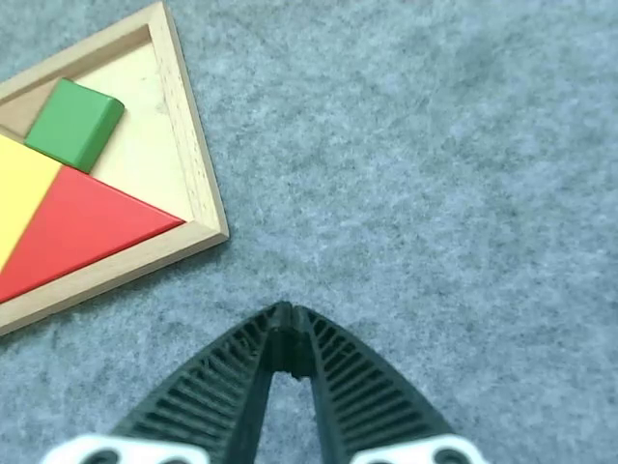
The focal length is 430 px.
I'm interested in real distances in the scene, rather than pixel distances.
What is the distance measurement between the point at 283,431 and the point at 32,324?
117 mm

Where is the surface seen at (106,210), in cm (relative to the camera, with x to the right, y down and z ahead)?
(-8.5, -0.9, 17.4)

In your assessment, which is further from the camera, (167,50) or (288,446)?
(167,50)

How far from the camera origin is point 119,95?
0.200m

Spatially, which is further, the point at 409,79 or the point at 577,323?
the point at 409,79

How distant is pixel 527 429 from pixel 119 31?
226 millimetres

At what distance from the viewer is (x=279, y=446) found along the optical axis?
142 mm

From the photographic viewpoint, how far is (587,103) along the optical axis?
147 mm

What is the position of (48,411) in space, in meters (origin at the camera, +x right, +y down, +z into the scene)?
(-0.105, 0.069, 0.168)

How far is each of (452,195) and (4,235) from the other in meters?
0.184

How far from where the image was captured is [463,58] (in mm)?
163

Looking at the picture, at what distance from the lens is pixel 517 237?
0.465 feet

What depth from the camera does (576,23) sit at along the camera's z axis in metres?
0.156

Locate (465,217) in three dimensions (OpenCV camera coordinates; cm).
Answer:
(4.9, -0.5, 14.8)

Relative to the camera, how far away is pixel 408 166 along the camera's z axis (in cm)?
15.8

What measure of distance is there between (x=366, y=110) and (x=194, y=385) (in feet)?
0.388

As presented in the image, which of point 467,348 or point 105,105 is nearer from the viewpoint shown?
point 467,348

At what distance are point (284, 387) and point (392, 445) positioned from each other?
0.247 ft

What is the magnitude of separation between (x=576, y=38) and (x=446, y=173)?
0.067 m

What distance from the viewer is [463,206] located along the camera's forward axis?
0.488 ft

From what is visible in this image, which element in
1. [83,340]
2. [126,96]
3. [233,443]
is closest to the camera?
[233,443]

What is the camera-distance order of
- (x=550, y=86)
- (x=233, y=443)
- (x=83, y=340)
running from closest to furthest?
(x=233, y=443) < (x=550, y=86) < (x=83, y=340)

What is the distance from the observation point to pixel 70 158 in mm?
186
